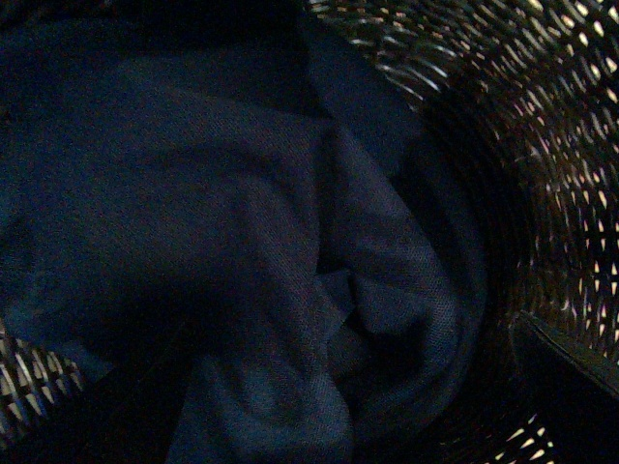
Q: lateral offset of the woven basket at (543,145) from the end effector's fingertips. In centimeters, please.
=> 13.2 centimeters to the right
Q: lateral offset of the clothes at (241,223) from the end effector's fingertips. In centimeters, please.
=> 2.9 centimeters to the left
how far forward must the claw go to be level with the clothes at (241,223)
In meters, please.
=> 0.027 meters
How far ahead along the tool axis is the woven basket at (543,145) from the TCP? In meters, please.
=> 0.152 meters
